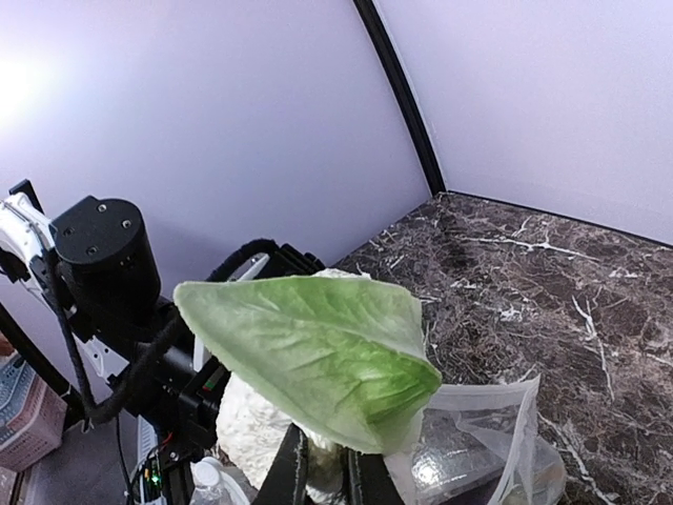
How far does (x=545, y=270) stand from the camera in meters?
0.471

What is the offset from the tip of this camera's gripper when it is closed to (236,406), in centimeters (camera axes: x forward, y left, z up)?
(1.0, 2.9, 0.4)

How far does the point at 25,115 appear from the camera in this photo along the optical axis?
47.1cm

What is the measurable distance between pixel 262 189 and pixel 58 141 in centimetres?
42.3

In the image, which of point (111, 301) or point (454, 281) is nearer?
point (111, 301)

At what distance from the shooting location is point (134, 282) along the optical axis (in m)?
0.189

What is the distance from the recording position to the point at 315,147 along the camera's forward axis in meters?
0.741

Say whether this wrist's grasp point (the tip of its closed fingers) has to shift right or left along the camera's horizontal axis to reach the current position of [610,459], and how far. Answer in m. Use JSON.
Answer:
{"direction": "right", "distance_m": 0.264}

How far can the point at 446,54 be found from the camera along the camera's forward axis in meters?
0.608

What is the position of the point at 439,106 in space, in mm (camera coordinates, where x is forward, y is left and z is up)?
(723, -247, 323)

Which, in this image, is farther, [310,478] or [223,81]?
[223,81]

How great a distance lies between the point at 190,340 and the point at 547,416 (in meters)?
0.345

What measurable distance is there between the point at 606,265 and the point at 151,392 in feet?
2.272

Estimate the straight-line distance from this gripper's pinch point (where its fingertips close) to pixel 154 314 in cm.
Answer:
16.9

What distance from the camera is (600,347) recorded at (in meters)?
0.324

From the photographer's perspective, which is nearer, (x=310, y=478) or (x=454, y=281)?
(x=310, y=478)

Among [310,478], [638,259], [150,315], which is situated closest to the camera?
[310,478]

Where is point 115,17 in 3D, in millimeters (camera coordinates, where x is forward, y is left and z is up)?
(494, 397, 442)

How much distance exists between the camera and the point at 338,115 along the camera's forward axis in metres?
0.743

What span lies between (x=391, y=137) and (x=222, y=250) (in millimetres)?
465

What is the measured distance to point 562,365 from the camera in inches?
13.29

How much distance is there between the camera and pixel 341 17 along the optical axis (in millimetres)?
681

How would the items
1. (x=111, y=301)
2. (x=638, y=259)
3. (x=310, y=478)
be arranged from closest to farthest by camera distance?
(x=310, y=478), (x=111, y=301), (x=638, y=259)

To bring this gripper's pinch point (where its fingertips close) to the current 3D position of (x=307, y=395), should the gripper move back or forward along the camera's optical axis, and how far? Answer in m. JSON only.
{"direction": "back", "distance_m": 0.018}

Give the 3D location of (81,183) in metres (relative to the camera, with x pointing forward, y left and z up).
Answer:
(0.556, 0.457, 0.130)

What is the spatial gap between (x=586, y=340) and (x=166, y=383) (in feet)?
1.429

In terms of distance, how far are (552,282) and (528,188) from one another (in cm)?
25.4
